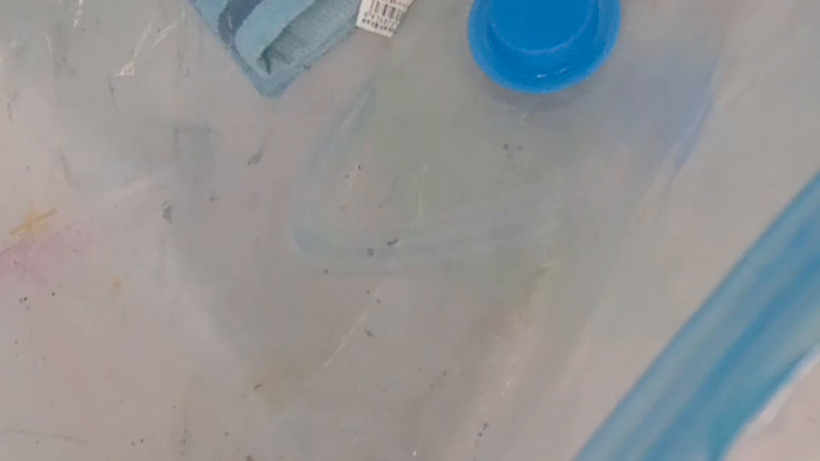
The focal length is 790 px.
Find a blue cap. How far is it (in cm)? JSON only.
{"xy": [544, 12], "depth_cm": 28.4}
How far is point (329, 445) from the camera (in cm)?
27.5
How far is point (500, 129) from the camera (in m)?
0.289
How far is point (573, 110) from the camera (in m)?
0.283
